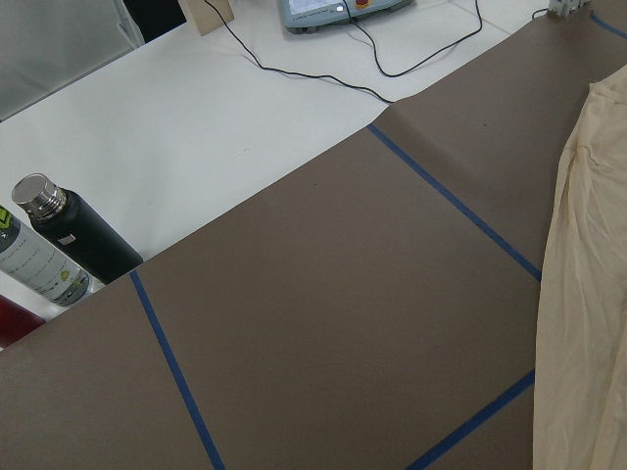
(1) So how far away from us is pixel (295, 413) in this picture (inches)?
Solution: 19.1 inches
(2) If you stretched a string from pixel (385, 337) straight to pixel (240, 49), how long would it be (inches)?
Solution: 31.1 inches
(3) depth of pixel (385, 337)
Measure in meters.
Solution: 0.511 meters
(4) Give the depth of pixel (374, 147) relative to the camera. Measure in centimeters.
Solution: 66.3 centimeters
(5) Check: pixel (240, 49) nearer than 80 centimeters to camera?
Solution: No
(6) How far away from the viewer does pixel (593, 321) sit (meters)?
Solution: 0.475 meters
